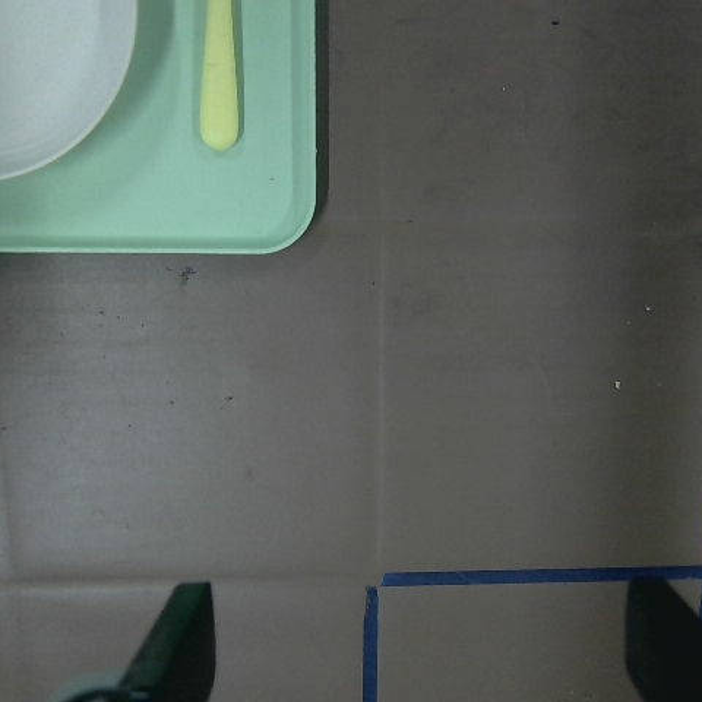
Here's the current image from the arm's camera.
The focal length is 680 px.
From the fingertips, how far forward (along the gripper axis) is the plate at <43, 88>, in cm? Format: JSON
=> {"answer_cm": 26}
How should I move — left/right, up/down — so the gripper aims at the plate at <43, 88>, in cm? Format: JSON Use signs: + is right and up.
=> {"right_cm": -20, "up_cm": 18}
